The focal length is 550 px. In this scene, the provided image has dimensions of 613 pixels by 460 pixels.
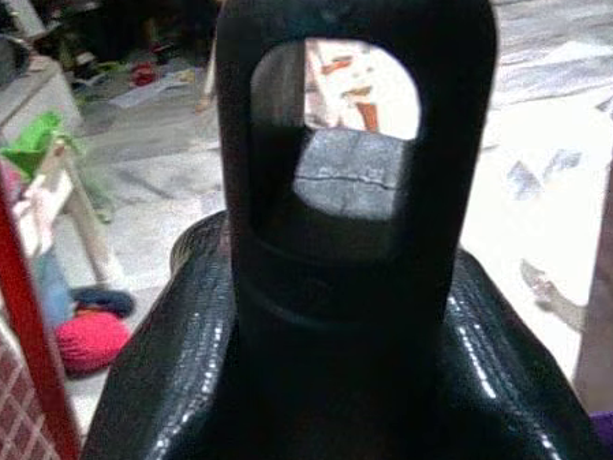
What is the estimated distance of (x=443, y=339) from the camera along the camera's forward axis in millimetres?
65

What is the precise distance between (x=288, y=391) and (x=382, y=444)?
0.01 metres

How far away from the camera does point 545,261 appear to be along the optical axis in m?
1.11

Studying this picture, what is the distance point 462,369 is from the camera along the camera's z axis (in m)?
0.06

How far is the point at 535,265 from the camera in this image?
1094 mm

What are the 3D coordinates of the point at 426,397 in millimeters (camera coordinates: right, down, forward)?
(14, 19, 65)

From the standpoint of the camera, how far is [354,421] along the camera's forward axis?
6.3 centimetres

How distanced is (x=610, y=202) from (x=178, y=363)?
0.77 m

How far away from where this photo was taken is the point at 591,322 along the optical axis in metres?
0.84

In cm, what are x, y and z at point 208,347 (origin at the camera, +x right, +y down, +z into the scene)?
(-1.1, 1.3, 6.1)

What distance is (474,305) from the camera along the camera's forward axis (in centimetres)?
6.7

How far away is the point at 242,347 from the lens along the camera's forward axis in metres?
0.06

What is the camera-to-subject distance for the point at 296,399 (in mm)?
61

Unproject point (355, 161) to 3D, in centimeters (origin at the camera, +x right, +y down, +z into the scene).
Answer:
(0.6, -0.8, 6.5)

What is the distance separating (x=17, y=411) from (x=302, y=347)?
96.5cm
